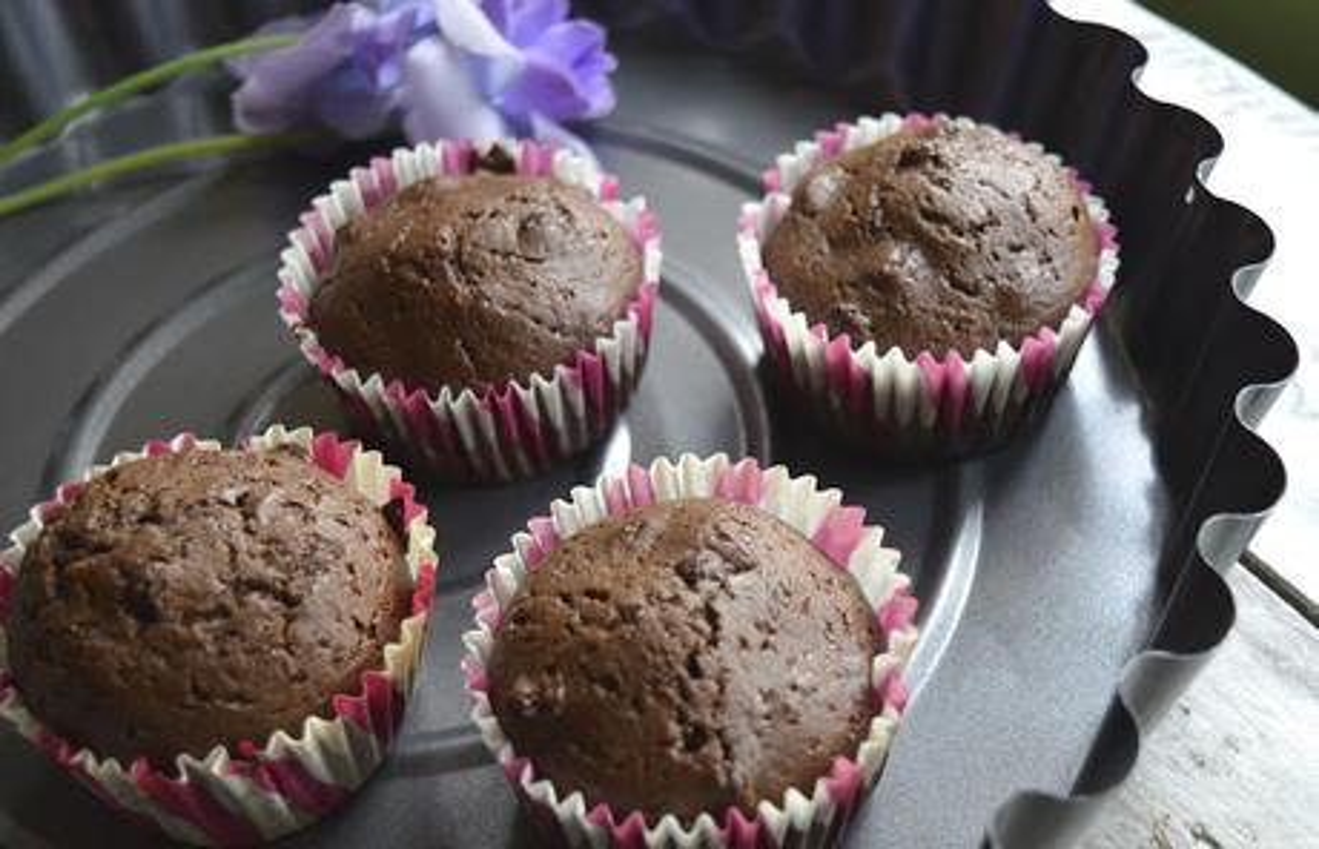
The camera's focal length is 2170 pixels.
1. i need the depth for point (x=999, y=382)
Its depth is about 379 millimetres.
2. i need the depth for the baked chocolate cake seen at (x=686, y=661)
Its depth is about 324 millimetres.
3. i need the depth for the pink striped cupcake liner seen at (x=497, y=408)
Its depth is about 380 millimetres.
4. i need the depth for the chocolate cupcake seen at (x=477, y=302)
Its depth is about 378 millimetres.
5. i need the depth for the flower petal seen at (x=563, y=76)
Its depth is about 443 millimetres.
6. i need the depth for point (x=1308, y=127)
Its depth is about 446 millimetres.
